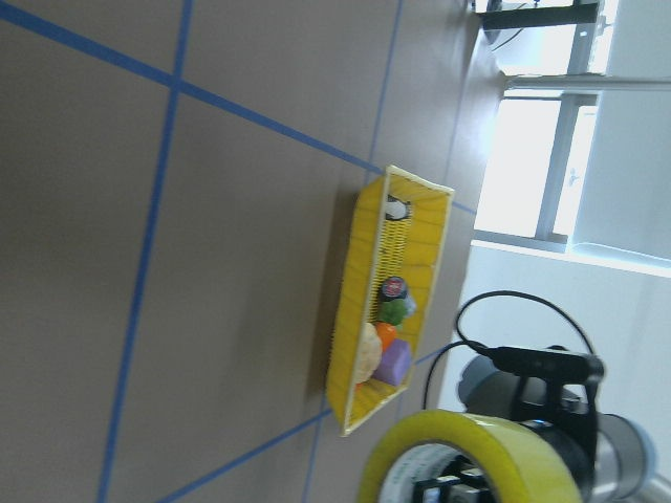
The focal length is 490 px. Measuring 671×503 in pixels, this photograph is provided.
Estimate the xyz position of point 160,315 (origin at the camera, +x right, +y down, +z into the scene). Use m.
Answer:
(-0.155, 0.055, 0.431)

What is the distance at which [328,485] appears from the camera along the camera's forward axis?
2.714ft

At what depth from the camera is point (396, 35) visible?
74.2 cm

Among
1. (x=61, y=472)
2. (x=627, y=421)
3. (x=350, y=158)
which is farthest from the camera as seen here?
(x=350, y=158)

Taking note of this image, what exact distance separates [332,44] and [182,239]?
31.9 centimetres

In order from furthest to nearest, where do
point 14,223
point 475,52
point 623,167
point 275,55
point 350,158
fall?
1. point 623,167
2. point 475,52
3. point 350,158
4. point 275,55
5. point 14,223

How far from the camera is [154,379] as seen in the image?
438 millimetres

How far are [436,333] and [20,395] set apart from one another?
1.052 metres

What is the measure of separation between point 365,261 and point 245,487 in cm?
32.9

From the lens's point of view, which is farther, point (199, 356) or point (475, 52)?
point (475, 52)

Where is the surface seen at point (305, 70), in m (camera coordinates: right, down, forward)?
(-0.034, -0.209, 0.557)

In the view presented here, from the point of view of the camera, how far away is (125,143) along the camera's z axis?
36.8 centimetres

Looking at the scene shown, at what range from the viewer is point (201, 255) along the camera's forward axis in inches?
18.18

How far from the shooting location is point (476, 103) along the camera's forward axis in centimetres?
118.7

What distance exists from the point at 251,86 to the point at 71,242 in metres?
0.231

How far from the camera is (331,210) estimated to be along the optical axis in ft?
2.179

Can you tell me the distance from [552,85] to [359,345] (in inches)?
40.44

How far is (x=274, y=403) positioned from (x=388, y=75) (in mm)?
505

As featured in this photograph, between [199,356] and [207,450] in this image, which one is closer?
[199,356]

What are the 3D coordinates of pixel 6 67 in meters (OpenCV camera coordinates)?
(-0.197, -0.111, 0.289)

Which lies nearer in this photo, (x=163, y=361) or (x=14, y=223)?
(x=14, y=223)

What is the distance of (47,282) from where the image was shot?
0.335 metres

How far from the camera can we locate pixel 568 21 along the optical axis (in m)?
1.087
